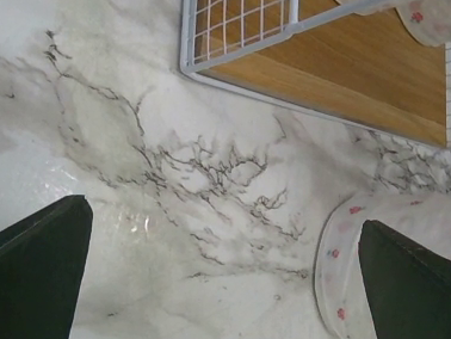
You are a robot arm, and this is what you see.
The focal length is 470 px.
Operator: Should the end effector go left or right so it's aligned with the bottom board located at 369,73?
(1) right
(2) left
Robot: (1)
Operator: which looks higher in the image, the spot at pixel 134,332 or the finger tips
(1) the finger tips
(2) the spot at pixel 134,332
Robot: (1)
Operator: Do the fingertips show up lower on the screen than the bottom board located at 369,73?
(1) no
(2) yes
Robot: (2)
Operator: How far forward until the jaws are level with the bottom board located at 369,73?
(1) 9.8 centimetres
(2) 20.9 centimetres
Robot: (2)
